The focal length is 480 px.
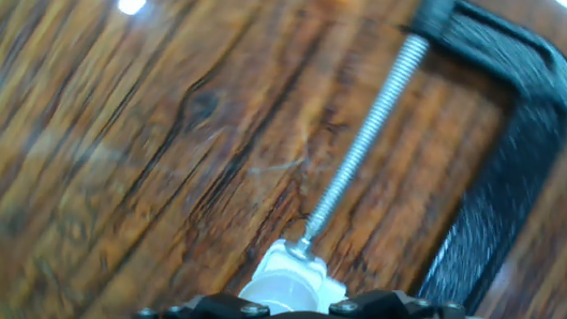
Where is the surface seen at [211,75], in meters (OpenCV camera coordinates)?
(-0.054, -0.064, 0.370)

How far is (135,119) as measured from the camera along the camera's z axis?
0.377 meters

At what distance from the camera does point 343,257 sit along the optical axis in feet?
1.181

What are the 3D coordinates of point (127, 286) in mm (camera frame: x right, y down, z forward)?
(-119, 97, 378)

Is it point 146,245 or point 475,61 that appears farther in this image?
point 146,245

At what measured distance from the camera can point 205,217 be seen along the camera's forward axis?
37.1 centimetres

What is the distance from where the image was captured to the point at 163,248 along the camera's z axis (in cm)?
37.5

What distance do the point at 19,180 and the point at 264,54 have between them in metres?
0.212

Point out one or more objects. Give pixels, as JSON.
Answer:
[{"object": "small white socket", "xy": [283, 284]}]

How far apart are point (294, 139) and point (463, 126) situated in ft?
0.410

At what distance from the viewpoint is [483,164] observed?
343mm

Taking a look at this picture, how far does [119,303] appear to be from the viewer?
37.8cm

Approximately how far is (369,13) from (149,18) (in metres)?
0.166

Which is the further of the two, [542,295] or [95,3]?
[95,3]

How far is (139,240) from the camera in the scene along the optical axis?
0.377 m

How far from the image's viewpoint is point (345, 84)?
35.9 cm

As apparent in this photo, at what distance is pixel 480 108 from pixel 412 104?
5.0cm
